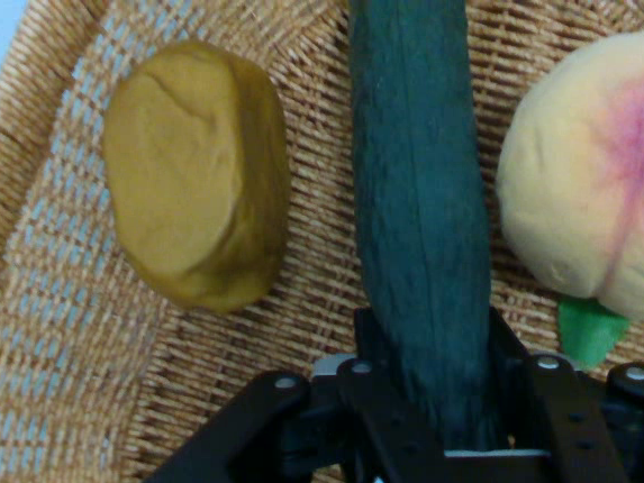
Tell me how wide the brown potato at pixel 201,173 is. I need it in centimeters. 6.0
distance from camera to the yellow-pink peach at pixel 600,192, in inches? 6.5
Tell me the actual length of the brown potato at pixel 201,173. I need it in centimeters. 8.6
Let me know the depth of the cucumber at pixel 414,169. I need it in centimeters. 17.5
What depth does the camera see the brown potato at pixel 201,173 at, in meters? 0.203
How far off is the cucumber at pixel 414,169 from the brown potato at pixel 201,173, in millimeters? 66
